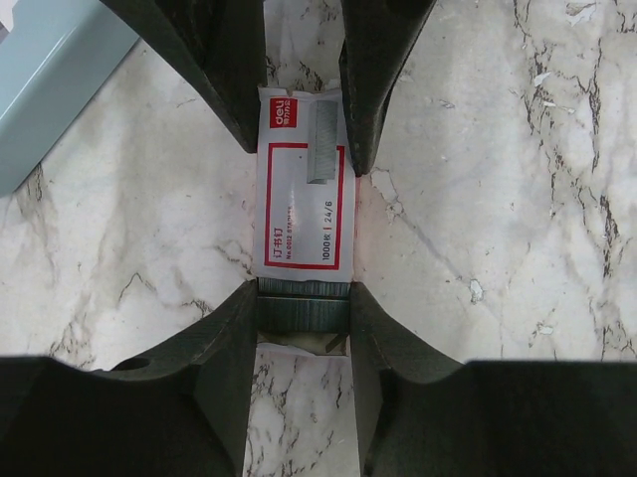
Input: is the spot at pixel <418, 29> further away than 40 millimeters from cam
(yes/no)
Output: Yes
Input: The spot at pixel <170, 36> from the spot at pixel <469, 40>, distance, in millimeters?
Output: Approximately 110 millimeters.
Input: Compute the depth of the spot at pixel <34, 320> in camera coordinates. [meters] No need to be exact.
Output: Around 0.16 meters.
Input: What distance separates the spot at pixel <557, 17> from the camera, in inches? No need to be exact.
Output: It's roughly 6 inches from the lens.
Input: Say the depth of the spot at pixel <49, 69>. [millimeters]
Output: Maybe 130 millimeters.
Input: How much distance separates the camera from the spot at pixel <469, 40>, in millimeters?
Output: Close to 145 millimeters.
